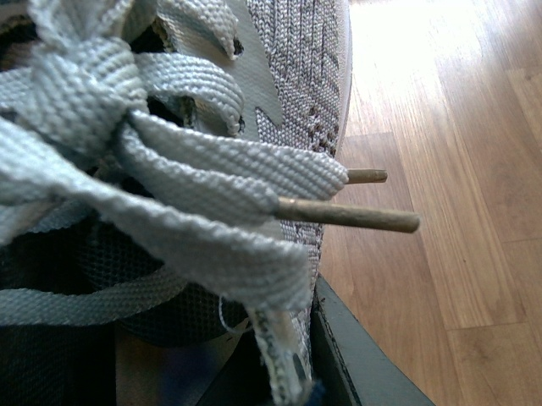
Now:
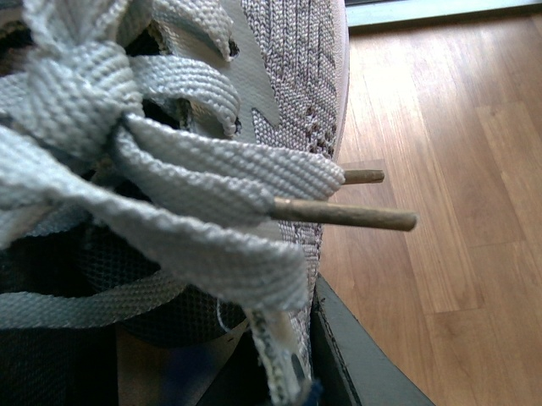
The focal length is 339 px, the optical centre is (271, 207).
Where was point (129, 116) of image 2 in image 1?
moved
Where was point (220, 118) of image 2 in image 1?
moved
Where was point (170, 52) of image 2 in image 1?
moved
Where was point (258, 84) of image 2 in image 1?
moved
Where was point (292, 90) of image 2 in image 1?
moved
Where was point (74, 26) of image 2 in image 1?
moved
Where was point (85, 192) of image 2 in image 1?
moved
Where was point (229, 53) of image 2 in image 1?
moved
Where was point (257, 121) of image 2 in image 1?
moved
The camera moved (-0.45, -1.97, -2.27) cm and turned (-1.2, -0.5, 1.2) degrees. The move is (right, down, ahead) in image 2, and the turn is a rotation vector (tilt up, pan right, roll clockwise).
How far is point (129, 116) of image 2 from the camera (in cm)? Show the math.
In image 1: it moved, so can't triangulate
Depth ≈ 7.2 cm
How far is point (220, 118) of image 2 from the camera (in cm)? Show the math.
In image 1: it moved, so can't triangulate
Depth ≈ 7.2 cm
